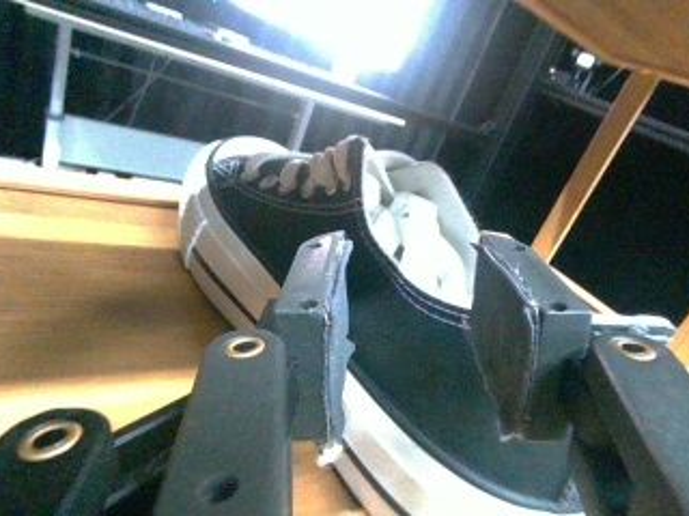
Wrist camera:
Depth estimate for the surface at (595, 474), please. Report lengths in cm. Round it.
About 7 cm.

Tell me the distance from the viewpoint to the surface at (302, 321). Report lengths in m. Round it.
About 0.08 m.

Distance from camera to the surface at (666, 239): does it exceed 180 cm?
No.

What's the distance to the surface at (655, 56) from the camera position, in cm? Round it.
About 30 cm.

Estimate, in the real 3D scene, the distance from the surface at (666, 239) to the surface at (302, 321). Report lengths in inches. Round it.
About 48 in.

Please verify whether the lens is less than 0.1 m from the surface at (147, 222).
No.

